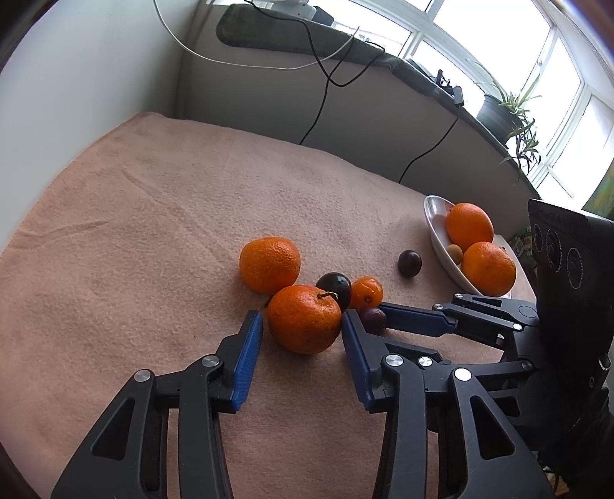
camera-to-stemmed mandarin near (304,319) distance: 11.1 cm
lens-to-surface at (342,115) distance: 38.1 cm
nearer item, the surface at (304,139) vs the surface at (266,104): the surface at (266,104)
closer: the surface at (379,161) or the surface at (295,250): the surface at (295,250)
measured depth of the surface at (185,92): 32.6 cm
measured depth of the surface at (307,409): 10.6 cm
